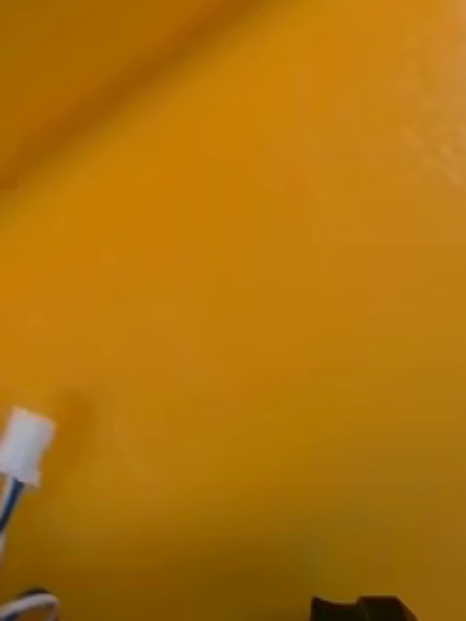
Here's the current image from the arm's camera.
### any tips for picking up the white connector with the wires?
grip it gently by the white plastic body rather than pulling on the wires.

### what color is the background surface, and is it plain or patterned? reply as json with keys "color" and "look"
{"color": "orange-yellow", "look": "plain"}

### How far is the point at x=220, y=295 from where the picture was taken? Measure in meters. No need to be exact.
0.12 m

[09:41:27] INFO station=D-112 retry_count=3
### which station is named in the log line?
the station in the log line is D-112.

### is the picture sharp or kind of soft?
soft and a bit blurry

